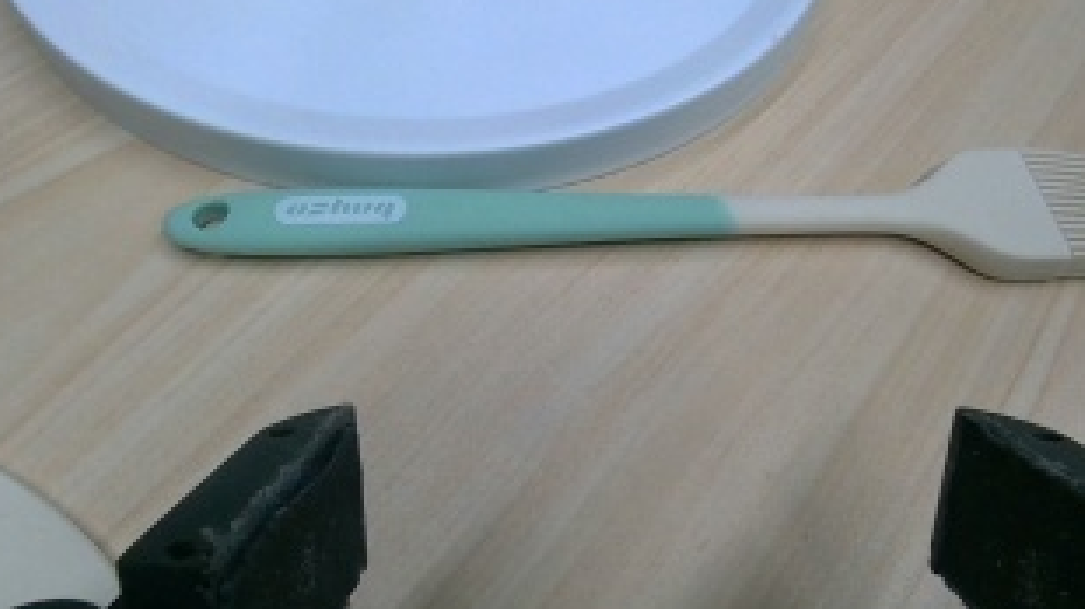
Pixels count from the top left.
Question: On a mirror-reversed display of this view, which side of the teal-handled brush near 1030,215 would the teal handle near 260,222 show up on, right or left?
Answer: right

Question: Suppose the teal-handled brush near 1030,215 gets carried past the teal handle near 260,222 to its far side. Would it go left or right across the image?
Answer: left

